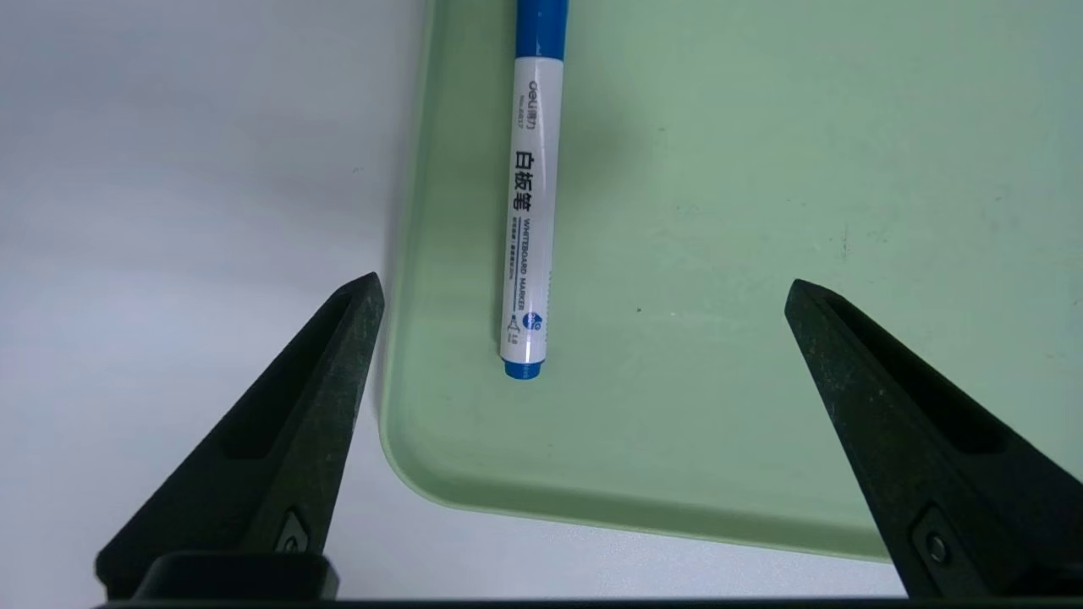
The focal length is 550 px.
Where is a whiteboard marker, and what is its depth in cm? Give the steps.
Location: (543, 129)
Endpoints: (509, 187), (555, 190)
Apparent span = √((555 - 509)² + (190 - 187)²) = 46 px
Real span ≈ 1.5 cm
Distance = focal length · real span / apparent span = 550 · 1.5 / 46 = 17.9 cm
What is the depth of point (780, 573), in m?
0.241
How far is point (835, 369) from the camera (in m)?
0.102
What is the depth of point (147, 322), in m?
0.199
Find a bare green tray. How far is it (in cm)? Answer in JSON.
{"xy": [825, 142], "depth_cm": 19.2}
